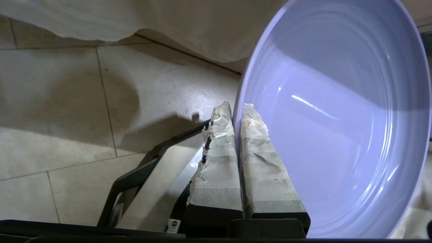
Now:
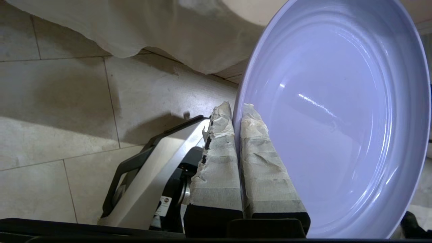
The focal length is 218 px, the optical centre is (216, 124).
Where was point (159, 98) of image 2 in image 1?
[163, 96]
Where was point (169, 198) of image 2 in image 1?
[178, 221]
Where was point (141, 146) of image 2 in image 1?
[142, 154]
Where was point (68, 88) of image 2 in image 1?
[53, 84]
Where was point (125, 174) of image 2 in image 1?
[122, 193]
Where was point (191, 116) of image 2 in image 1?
[200, 118]
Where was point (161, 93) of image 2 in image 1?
[165, 91]
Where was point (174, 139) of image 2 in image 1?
[184, 148]
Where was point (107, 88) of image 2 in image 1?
[101, 84]
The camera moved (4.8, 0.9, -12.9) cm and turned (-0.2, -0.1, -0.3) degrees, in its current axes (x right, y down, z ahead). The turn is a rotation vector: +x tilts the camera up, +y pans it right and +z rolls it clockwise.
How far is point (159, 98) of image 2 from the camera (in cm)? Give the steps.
Match in image 1: (163, 96)
Lens distortion: small
Without the rotation = (163, 96) rotated by (0.2, 0.1, 0.3) degrees = (164, 95)
Disparity in x = 164 - 159 = 5 px, too small to triangulate
Depth by eye: about 82.5 cm
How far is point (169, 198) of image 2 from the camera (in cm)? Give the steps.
Match in image 1: (178, 221)
Lens distortion: small
Without the rotation = (178, 221) rotated by (0.2, 0.1, 0.3) degrees = (178, 220)
Disparity in y = 220 - 198 = 22 px
Pixels from centre = 220 - 124 = 96 px
Depth = (focal length * move down - pixels from centre * move ahead) / disparity = (218 * 0.9 - 96 * (-12.9)) / 22 = (196.2 - (-1238.4)) / 22 = 1434.6 / 22 = 65.2 cm
